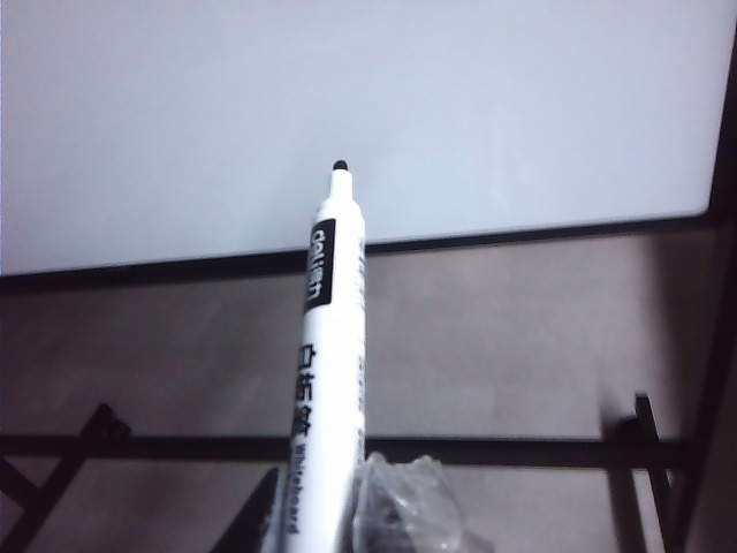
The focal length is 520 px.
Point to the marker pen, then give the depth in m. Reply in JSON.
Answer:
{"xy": [328, 347], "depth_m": 0.105}

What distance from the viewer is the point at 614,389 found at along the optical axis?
1087mm

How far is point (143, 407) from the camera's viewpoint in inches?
51.68

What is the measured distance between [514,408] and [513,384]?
63mm

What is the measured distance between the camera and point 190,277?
22.55 inches

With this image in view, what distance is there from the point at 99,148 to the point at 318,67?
236 millimetres

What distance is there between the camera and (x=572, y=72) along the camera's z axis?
38.3 cm

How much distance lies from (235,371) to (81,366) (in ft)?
1.531

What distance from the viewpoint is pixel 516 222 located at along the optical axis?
0.472 meters

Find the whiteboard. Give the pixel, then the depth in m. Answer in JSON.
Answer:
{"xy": [347, 93], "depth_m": 0.421}

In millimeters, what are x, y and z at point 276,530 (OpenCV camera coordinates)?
(-15, 39, 81)

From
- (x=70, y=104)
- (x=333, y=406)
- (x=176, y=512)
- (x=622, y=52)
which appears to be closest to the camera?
(x=333, y=406)

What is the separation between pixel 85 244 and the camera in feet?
1.931

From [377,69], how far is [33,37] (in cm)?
28.9

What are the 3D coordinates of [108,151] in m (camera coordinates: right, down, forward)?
(-0.252, -0.117, 0.498)

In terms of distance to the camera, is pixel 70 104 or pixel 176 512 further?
pixel 176 512

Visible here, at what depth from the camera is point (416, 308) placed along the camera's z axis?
142.7cm

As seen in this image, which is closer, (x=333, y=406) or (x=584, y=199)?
(x=333, y=406)

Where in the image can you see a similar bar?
[461,451]

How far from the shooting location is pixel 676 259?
133.6 centimetres
